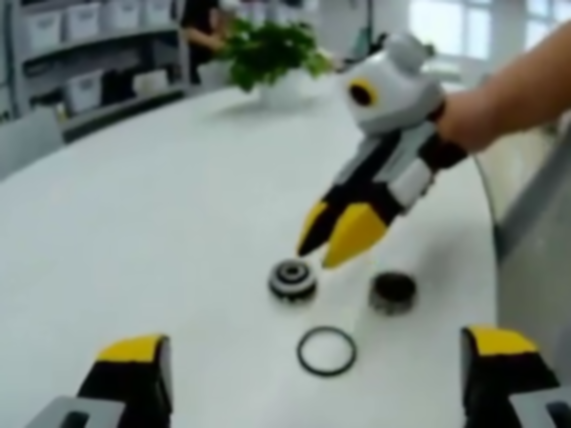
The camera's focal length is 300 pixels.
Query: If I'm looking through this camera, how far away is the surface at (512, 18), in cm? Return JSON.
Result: {"answer_cm": 291.5}
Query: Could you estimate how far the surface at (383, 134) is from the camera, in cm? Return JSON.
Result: {"answer_cm": 24.7}
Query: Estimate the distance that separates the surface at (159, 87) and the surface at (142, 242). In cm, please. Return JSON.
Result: {"answer_cm": 237.3}
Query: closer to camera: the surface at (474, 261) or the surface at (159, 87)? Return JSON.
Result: {"answer": "surface at (474, 261)"}
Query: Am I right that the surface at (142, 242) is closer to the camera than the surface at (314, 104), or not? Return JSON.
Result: {"answer": true}
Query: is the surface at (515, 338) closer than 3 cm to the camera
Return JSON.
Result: {"answer": false}
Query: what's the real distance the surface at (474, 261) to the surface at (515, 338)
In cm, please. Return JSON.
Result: {"answer_cm": 22.6}
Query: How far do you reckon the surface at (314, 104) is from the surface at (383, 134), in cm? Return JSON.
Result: {"answer_cm": 74.4}
